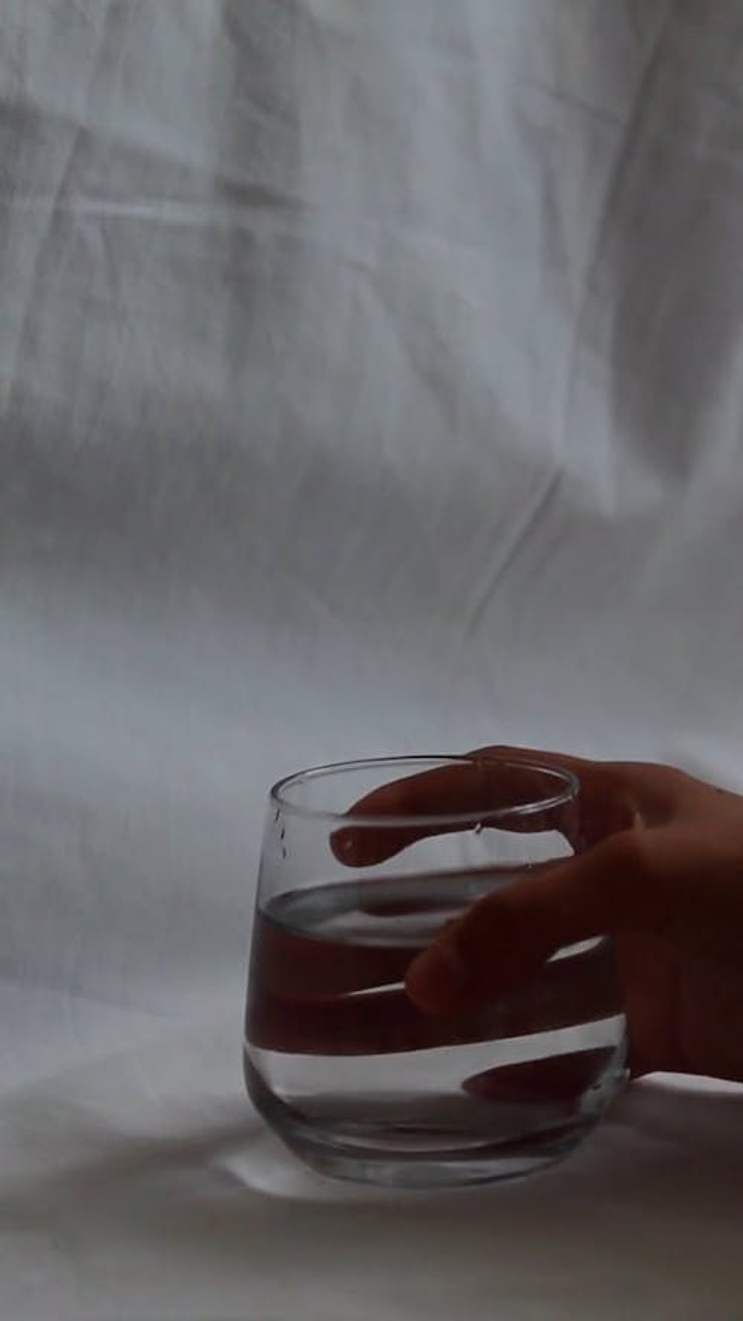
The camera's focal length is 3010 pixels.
* **depth reading for the glass at pixel (364, 951):** 66 cm
* **the glass rim camera range:** 68 cm
* **object length the glass rim:** 7 cm
